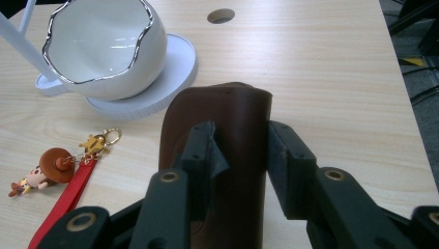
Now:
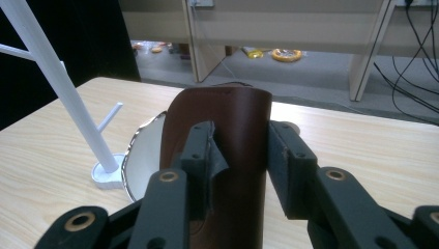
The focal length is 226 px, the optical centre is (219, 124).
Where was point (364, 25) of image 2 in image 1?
out of view
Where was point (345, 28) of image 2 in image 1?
out of view
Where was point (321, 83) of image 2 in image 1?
out of view
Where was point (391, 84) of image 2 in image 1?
out of view
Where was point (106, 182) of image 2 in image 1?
[50, 87]
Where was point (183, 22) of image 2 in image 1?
out of view
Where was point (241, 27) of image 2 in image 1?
out of view
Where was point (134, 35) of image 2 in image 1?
out of view
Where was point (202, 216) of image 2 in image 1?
on the gripper
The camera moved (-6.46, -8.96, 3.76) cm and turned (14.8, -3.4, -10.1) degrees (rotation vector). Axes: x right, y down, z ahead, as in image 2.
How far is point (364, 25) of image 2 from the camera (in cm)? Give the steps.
Same point in image 1: out of view, so can't triangulate
Depth: about 127.3 cm
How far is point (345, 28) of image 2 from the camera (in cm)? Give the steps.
Same point in image 1: out of view, so can't triangulate
Depth: about 131.2 cm
